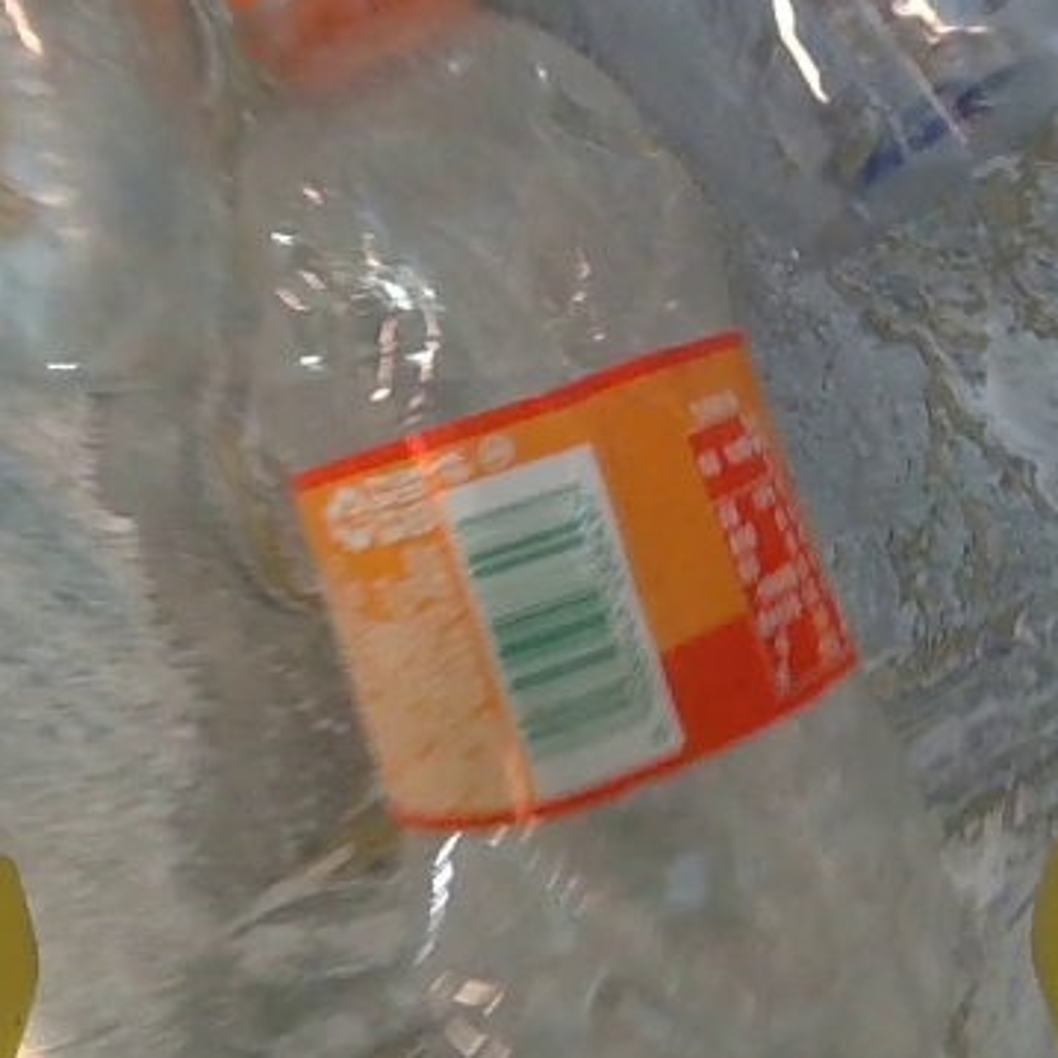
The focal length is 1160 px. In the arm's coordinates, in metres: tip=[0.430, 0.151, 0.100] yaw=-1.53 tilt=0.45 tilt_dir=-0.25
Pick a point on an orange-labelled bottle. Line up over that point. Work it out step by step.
Orange-labelled bottle: pixel (561, 608)
Where the gripper would land: (501, 809)
Error right in the picture ≈ 0.006 m
Error up in the picture ≈ 0.021 m
Picture right, in the arm's axes = (cos(yaw), sin(yaw)) = (cos(-1.53), sin(-1.53)) = (0.041, -0.999)
Picture up, in the arm's axes = (-sin(yaw), cos(yaw)) = (0.999, 0.041)
Move = error right · picture right + error up · picture up = 0.006 · (0.041, -0.999) + 0.021 · (0.999, 0.041) = (0.021, -0.005) m
Target = tip + move = (0.430, 0.151) + (0.021, -0.005) = (0.451, 0.146) m
Length of the move = √(0.021² + (-0.005)²) = 0.022 m
Lined up before moving (within 0.02 m)? 0.022 ≥ 0.02, so no
